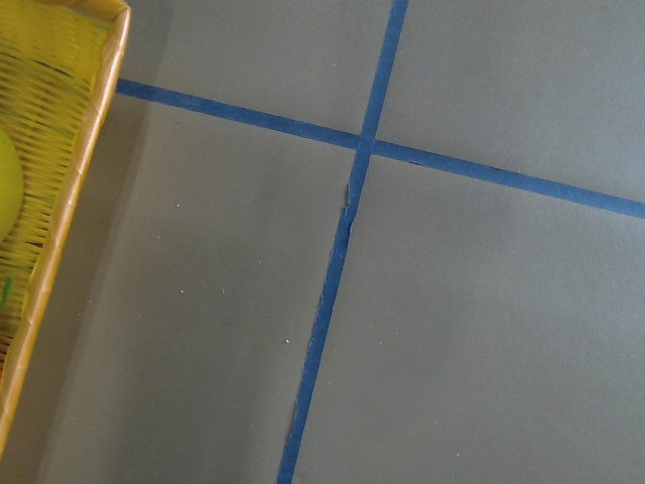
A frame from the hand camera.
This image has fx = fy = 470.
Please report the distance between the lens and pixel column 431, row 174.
approximately 0.31 m
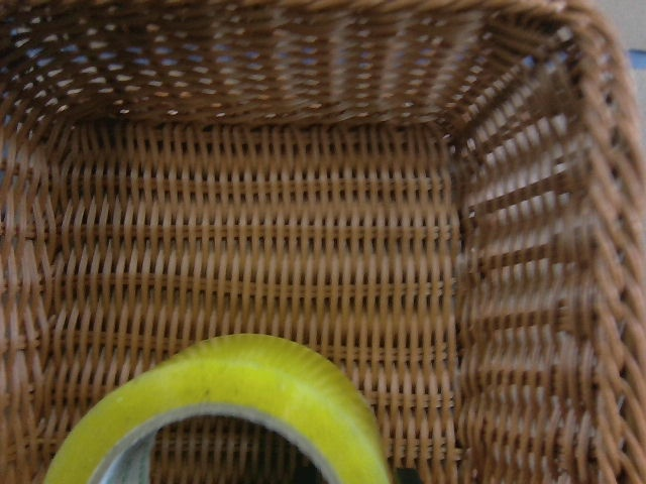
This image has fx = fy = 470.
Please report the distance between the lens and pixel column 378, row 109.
approximately 0.20 m
